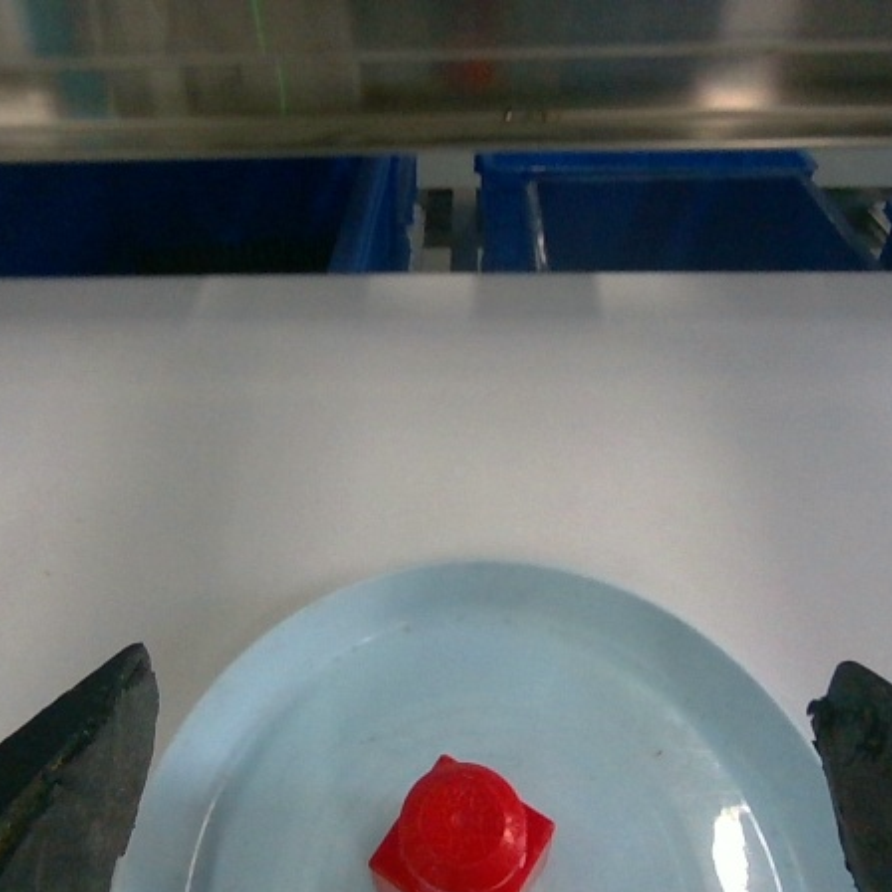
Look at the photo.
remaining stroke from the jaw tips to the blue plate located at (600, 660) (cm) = 11.4
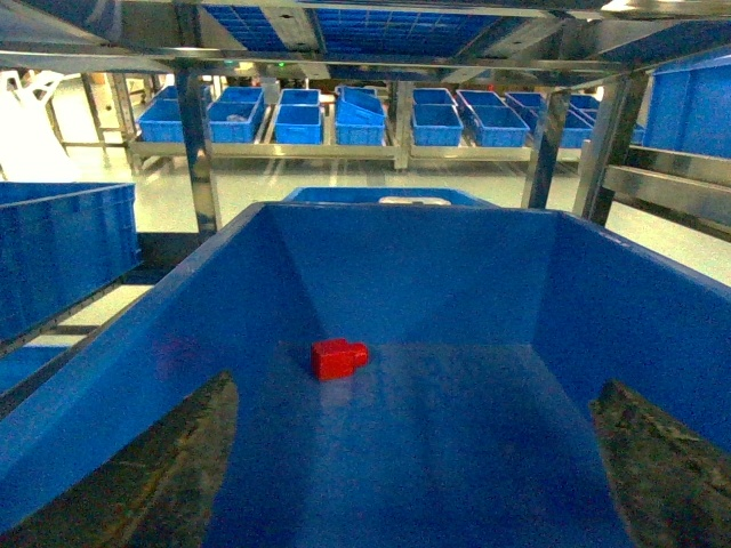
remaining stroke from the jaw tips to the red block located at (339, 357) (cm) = 29.7
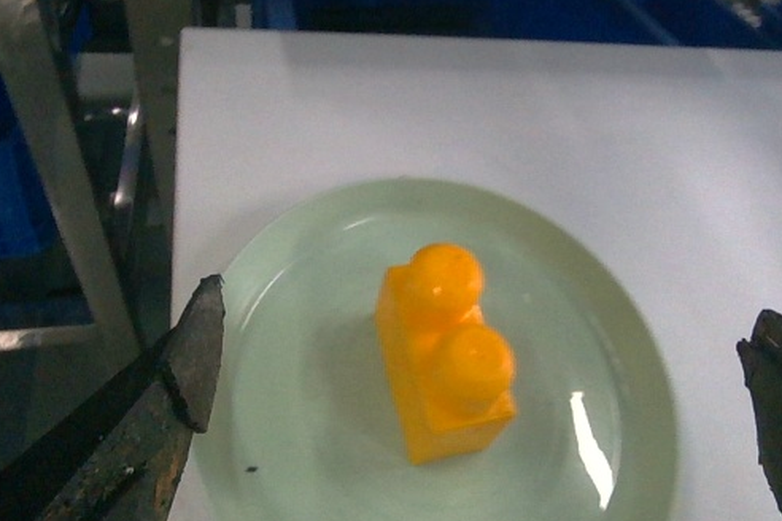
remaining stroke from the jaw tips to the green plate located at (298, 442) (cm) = 7.7
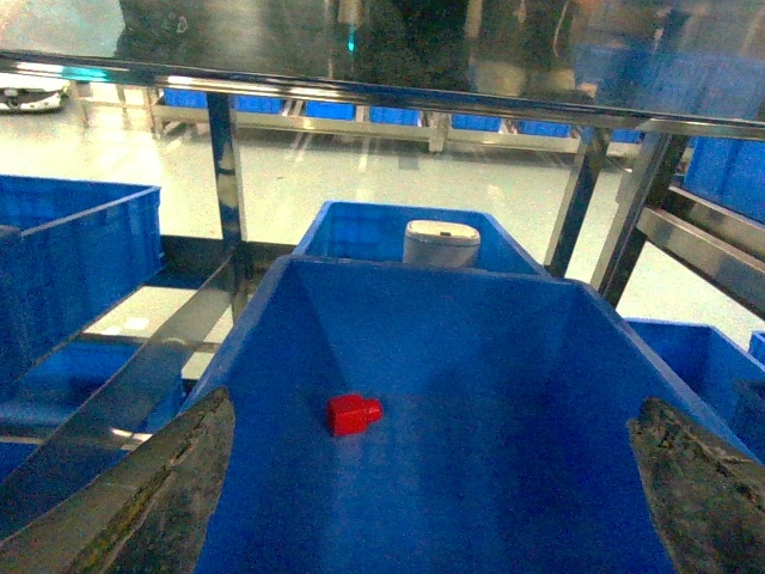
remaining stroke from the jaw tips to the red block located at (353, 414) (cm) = 30.8
